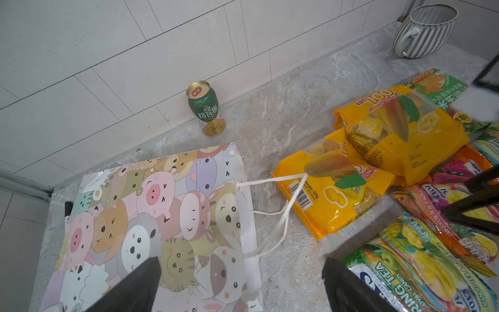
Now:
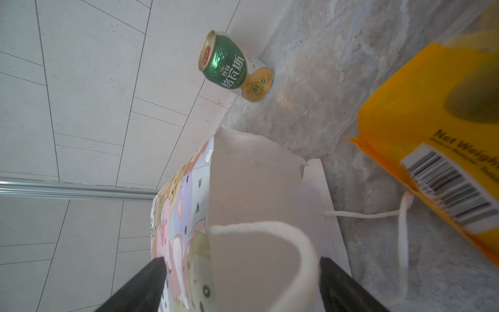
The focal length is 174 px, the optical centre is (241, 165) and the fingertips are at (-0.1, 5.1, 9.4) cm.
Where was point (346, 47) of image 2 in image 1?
[267, 135]
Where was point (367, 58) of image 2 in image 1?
[275, 144]
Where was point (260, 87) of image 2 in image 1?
[217, 129]
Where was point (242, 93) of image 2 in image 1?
[205, 126]
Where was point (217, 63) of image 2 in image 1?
[205, 101]
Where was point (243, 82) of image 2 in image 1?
[211, 120]
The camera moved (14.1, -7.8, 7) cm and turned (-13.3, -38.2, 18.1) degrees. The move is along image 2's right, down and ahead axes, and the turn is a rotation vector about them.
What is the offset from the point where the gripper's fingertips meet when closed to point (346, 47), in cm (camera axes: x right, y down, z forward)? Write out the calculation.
In image 1: (267, 135)
Lens distortion: small
Without the rotation = (267, 135) rotated by (13.3, 38.2, -18.1) degrees = (406, 31)
Shift in x = 406 - 346 = 60 px
Pixels from centre = 406 - 241 = 165 px
Depth = (focal length * move right - pixels from centre * move ahead) / shift = (174 * 14.1 - 165 * 7) / 60 = (2453.4 - 1155) / 60 = 1298.4 / 60 = 21.6 cm
Right of the camera ~ 13.1 cm
Down from the camera ~ -13.7 cm
From the fingertips = (right, down, depth) - fingertips = (13.1, -13.7, 21.6) - (-0.1, 5.1, 9.4) = (13.2, -18.8, 12.2) cm
Between the fingers? no
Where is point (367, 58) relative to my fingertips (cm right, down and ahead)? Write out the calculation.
In image 1: (275, 144)
Lens distortion: small
Without the rotation = (275, 144) rotated by (13.3, 38.2, -18.1) degrees = (427, 36)
Shift in x = 427 - 367 = 60 px
Pixels from centre = 427 - 241 = 186 px
Depth = (focal length * move right - pixels from centre * move ahead) / shift = (174 * 14.1 - 186 * 7) / 60 = (2453.4 - 1302) / 60 = 1151.4 / 60 = 19.2 cm
Right of the camera ~ 14.0 cm
Down from the camera ~ -11.1 cm
From the fingertips = (right, down, depth) - fingertips = (14.0, -11.1, 19.2) - (-0.1, 5.1, 9.4) = (14.1, -16.2, 9.8) cm
Between the fingers? no
